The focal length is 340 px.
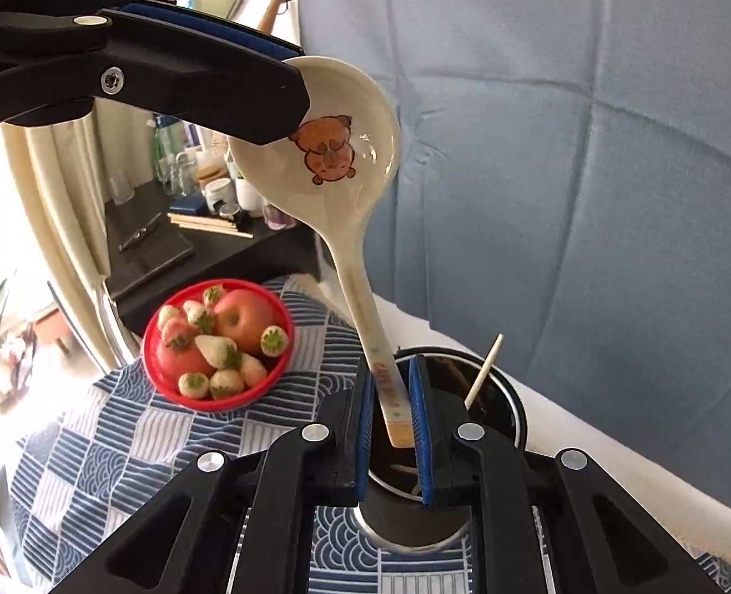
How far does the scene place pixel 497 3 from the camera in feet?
0.57

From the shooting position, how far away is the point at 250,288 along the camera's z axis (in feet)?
1.31

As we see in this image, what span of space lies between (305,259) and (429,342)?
0.875 ft

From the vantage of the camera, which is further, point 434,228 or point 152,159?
point 152,159

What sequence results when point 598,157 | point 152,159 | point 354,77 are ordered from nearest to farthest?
point 354,77 < point 598,157 < point 152,159

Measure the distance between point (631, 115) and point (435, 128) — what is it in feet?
0.59

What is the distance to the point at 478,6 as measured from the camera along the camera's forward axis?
187 mm

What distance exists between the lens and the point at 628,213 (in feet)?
0.61

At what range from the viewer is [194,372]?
0.31 m

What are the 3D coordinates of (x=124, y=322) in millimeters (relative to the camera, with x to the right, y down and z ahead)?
(-343, 40, 398)

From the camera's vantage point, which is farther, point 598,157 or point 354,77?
point 598,157

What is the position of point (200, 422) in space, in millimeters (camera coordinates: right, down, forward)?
(-191, 145, 342)

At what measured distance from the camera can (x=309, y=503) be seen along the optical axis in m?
0.07

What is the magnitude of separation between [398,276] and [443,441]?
37.1 centimetres

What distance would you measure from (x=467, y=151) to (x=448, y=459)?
271 mm

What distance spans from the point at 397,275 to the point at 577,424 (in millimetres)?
292

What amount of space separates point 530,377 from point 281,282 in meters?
0.38

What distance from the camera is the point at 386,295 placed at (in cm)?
48.5

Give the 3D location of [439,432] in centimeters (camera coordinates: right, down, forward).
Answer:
(1.8, 3.4, 8.0)

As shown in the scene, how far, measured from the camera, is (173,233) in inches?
21.68

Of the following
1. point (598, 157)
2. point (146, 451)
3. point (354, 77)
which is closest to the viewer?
point (354, 77)

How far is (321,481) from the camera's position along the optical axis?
6.9cm

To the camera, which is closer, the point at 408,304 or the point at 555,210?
the point at 555,210
